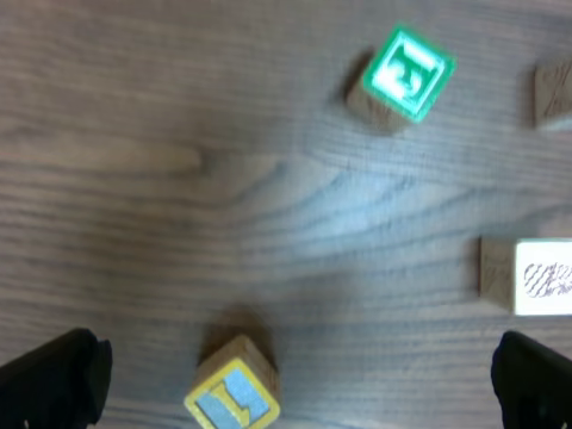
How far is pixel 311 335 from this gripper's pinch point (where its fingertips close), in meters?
0.10

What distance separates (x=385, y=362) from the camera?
0.19 meters

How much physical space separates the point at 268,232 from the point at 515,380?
0.12 m

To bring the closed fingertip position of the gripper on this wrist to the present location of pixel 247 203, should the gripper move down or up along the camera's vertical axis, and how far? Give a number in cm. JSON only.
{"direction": "up", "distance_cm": 4.0}

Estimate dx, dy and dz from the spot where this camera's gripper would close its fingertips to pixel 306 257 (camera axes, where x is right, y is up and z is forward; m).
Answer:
(0.010, 0.013, 0.091)

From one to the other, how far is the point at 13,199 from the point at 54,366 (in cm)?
13.9

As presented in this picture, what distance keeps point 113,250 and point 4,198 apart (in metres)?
0.06

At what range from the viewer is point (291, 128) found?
0.18 m

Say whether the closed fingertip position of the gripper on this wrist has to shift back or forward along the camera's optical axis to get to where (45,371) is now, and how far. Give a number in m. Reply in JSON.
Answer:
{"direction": "back", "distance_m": 0.022}

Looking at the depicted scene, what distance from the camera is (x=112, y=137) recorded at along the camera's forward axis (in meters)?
0.18

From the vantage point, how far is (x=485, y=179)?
0.19 meters

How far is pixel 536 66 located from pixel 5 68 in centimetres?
25.5

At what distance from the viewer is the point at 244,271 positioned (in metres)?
0.18

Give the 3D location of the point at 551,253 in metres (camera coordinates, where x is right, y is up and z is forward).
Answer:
(0.111, -0.016, 0.159)

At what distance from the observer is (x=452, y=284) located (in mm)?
189

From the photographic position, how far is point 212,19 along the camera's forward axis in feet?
0.60

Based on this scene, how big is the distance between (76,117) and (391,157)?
150 millimetres

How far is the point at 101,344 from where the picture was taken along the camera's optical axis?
94mm

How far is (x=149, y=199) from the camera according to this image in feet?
0.60

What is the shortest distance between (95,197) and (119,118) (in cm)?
3.9

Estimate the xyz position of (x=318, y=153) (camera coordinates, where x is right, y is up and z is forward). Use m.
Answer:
(0.016, 0.029, 0.186)

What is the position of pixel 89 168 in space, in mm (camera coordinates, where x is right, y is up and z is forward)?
(-92, 22, 182)
